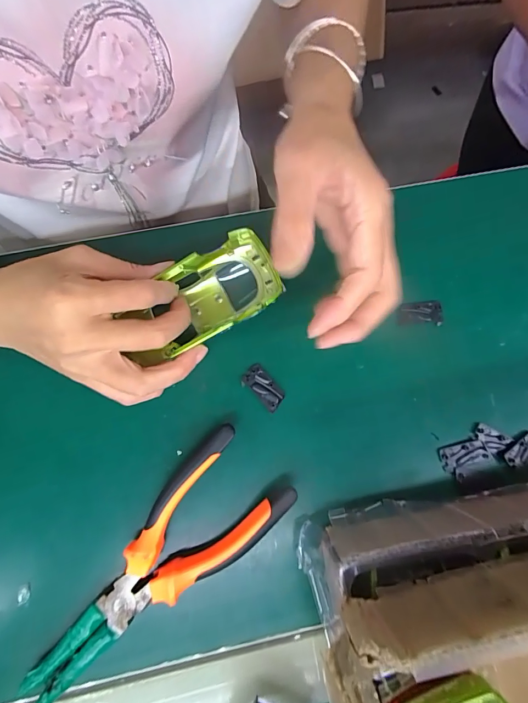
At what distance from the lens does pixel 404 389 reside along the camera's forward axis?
0.27 meters

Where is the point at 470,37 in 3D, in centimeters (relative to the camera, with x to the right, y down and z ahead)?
(60.9, -92.9, 111.8)

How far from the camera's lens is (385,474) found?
26.3 centimetres

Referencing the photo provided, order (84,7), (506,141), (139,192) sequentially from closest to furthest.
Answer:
(84,7) < (139,192) < (506,141)

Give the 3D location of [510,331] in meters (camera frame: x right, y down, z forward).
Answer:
(0.186, -0.015, 0.282)

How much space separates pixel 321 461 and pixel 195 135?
0.908 ft

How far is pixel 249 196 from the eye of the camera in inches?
17.79

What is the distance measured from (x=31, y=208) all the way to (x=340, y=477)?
33.7 cm

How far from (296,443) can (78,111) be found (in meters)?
0.25

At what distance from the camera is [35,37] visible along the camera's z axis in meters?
0.18

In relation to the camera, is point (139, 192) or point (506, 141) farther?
point (506, 141)

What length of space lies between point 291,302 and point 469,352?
14.0cm

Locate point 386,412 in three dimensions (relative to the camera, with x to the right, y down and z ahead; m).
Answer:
(0.090, 0.045, 0.272)

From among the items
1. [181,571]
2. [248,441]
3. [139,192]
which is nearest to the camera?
[181,571]

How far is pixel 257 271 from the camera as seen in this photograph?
10.21 inches

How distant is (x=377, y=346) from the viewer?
0.28 metres

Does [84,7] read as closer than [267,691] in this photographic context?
Yes

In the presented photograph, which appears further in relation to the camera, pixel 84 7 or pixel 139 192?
pixel 139 192

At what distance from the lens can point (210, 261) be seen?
25.9 cm

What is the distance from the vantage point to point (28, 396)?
263 millimetres

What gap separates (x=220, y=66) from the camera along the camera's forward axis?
249mm

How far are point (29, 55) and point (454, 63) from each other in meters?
1.41

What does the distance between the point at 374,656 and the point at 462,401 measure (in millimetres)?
183
